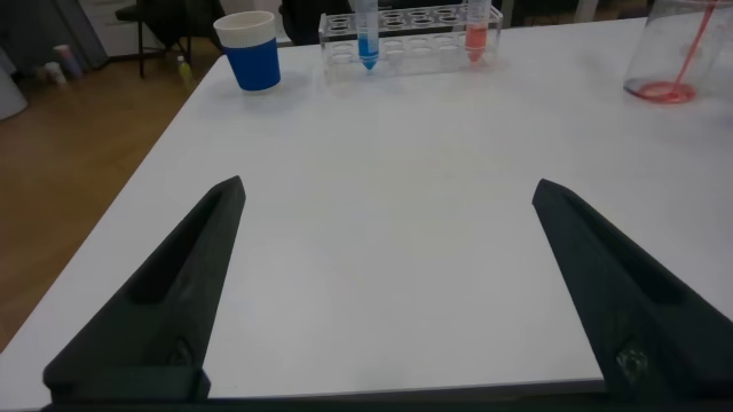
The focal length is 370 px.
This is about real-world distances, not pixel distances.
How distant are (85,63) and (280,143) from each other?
3.070 metres

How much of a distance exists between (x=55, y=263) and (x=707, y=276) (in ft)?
5.496

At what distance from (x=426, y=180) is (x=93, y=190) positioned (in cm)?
174.2

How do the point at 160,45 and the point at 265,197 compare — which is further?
the point at 160,45

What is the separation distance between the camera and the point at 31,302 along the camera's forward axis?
1162 mm

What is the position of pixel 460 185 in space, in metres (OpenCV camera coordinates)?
(0.093, -0.017, 0.340)

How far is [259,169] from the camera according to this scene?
37.9 centimetres

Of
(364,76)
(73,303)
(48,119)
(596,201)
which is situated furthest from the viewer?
(48,119)

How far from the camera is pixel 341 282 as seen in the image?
0.892ft

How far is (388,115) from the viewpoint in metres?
0.442

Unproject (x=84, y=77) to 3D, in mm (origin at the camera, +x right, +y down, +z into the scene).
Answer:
(-1951, -900, 2587)

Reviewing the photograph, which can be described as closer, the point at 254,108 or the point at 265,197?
the point at 265,197

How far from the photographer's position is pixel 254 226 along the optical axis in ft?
1.051

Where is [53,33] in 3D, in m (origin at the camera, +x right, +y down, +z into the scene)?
(-2.081, -1.159, 2.483)

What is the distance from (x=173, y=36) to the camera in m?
2.590

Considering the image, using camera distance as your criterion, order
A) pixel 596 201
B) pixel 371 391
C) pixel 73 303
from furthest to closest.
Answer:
pixel 596 201, pixel 73 303, pixel 371 391

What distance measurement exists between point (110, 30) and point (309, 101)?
2.997m

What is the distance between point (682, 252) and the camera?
0.881 ft

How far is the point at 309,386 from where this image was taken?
0.218 meters

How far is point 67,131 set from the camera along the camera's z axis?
2.019m

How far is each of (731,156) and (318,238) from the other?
0.390 meters

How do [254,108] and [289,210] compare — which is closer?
[289,210]

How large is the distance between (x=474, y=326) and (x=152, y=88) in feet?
8.715
